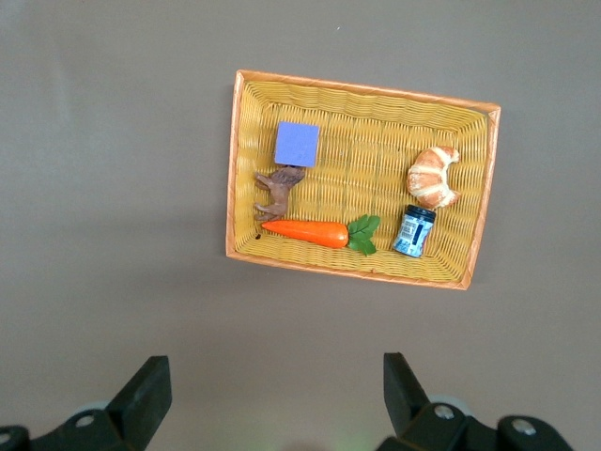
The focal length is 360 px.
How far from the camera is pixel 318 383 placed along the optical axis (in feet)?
2.199

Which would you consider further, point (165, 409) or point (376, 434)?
point (376, 434)

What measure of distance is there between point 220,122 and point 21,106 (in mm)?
334

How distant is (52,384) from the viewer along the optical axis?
0.682 metres

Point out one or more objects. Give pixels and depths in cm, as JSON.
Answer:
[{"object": "yellow basket", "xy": [362, 89], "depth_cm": 51.8}]

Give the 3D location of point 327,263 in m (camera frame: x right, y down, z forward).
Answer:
(0.040, 0.059, 0.587)

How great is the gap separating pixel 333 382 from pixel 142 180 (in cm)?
49.6

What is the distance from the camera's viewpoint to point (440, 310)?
2.107 ft

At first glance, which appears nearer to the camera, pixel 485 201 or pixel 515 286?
pixel 485 201

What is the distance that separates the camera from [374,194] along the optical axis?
0.610 m

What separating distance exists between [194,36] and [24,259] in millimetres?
492

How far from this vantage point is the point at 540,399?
66.7 cm

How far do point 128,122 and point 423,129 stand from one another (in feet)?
1.592

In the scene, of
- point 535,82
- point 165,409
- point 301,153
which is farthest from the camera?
point 535,82

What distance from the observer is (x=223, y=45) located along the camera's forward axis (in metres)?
0.577

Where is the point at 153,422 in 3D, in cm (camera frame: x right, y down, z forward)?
(-5.4, 7.1, 13.1)

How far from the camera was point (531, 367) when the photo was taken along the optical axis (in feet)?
2.155

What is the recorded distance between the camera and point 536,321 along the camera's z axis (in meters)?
0.642
